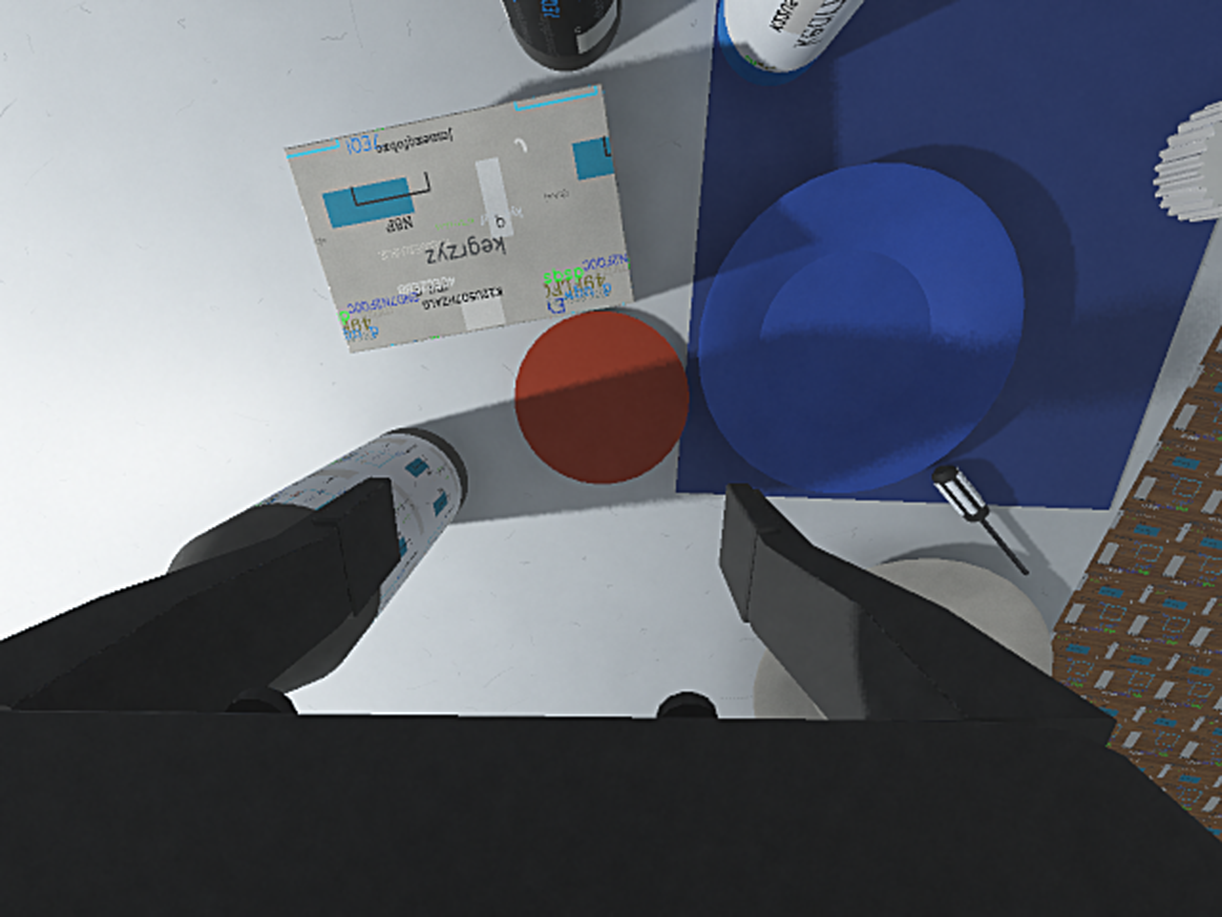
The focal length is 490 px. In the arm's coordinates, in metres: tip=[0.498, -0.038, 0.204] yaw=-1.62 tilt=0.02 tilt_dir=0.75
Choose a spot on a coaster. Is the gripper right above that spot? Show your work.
Coaster: pixel (602, 398)
Spot straight below the gripper: (593, 394)
Error right in the image ≈ 0.005 m
Error up in the image ≈ -0.002 m
Image right, in the arm's axes = (cos(yaw), sin(yaw)) = (cos(-1.62), sin(-1.62)) = (-0.049, -0.999)
Image up, in the arm's axes = (-sin(yaw), cos(yaw)) = (0.999, -0.049)
Move = error right × image right + error up × image up = 0.005 × (-0.049, -0.999) + (-0.002) × (0.999, -0.049) = (-0.002, -0.005) m
Goal = tip + move = (0.498, -0.038) + (-0.002, -0.005) = (0.496, -0.043) m
Length of the move = √((-0.002)² + (-0.005)²) = 0.005 m
Lined up (within 0.02 m)? 0.005 < 0.02, so yes
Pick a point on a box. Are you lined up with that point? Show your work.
Box: pixel (468, 218)
Spot straight below the gripper: (593, 394)
Error right in the image ≈ -0.048 m
Error up in the image ≈ 0.081 m
Image right, in the arm's axes = (cos(yaw), sin(yaw)) = (cos(-1.62), sin(-1.62)) = (-0.049, -0.999)
Image up, in the arm's axes = (-sin(yaw), cos(yaw)) = (0.999, -0.049)
Move = error right × image right + error up × image up = -0.048 × (-0.049, -0.999) + 0.081 × (0.999, -0.049) = (0.083, 0.044) m
Goal = tip + move = (0.498, -0.038) + (0.083, 0.044) = (0.581, 0.006) m
Length of the move = √(0.083² + 0.044²) = 0.094 m
Lined up (within 0.02 m)? 0.094 ≥ 0.02, so no
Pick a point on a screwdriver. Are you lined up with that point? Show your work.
Screwdriver: pixel (969, 503)
Spot straight below the gripper: (593, 394)
Error right in the image ≈ 0.219 m
Error up in the image ≈ -0.056 m
Image right, in the arm's axes = (cos(yaw), sin(yaw)) = (cos(-1.62), sin(-1.62)) = (-0.049, -0.999)
Image up, in the arm's axes = (-sin(yaw), cos(yaw)) = (0.999, -0.049)
Move = error right × image right + error up × image up = 0.219 × (-0.049, -0.999) + (-0.056) × (0.999, -0.049) = (-0.067, -0.216) m
Goal = tip + move = (0.498, -0.038) + (-0.067, -0.216) = (0.431, -0.254) m
Length of the move = √((-0.067)² + (-0.216)²) = 0.226 m
Lined up (within 0.02 m)? 0.226 ≥ 0.02, so no
